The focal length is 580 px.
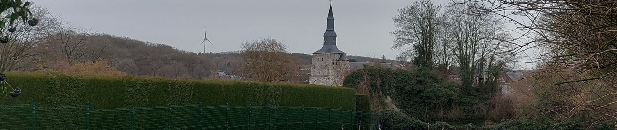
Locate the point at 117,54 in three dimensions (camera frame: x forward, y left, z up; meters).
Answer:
(40.05, 12.81, 0.69)

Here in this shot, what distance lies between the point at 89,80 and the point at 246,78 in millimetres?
31471

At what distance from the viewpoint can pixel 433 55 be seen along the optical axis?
33968mm

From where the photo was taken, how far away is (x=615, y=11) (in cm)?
376

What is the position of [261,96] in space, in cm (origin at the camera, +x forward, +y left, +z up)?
(2073, 164, -110)

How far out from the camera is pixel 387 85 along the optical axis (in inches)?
1293

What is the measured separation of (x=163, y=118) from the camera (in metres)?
15.5

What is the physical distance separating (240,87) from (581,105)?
15833mm

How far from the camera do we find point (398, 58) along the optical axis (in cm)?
3541

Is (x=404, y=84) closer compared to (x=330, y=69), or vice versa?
(x=404, y=84)

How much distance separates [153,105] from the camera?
1572 centimetres

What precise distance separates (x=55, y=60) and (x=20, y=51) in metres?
4.28

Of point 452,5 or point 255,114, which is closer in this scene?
point 452,5

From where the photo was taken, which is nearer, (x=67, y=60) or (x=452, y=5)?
(x=452, y=5)

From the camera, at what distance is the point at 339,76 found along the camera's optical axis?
43.1 meters

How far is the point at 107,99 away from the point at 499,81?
23.0m

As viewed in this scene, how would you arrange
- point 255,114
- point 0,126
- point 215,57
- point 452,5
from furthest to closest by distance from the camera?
point 215,57 → point 255,114 → point 0,126 → point 452,5

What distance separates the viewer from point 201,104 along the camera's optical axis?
16.7 meters

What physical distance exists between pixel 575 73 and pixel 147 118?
38.2ft

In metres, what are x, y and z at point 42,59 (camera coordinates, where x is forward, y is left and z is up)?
(27.83, 12.30, 0.25)

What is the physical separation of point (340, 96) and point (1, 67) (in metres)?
14.6

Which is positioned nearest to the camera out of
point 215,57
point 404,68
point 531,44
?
point 531,44

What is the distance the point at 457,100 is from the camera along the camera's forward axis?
32082 mm
